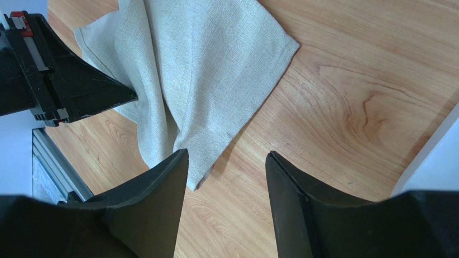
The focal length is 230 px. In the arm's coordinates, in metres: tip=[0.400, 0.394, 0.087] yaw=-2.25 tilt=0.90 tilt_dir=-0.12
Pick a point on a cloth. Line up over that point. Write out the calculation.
Cloth: at (199, 52)
Spot straight below the gripper: (268, 137)
Error right in the picture ≈ -0.073 m
Error up in the picture ≈ 0.080 m
Picture right, in the arm's axes = (cos(yaw), sin(yaw)) = (cos(-2.25), sin(-2.25)) = (-0.628, -0.778)
Picture up, in the arm's axes = (-sin(yaw), cos(yaw)) = (0.778, -0.628)
Move = error right × picture right + error up × picture up = -0.073 × (-0.628, -0.778) + 0.080 × (0.778, -0.628) = (0.108, 0.007) m
Target = tip + move = (0.400, 0.394) + (0.108, 0.007) = (0.508, 0.401) m
Length of the move = √(0.108² + 0.007²) = 0.108 m
Already lined up (within 0.02 m)? 0.108 ≥ 0.02, so no
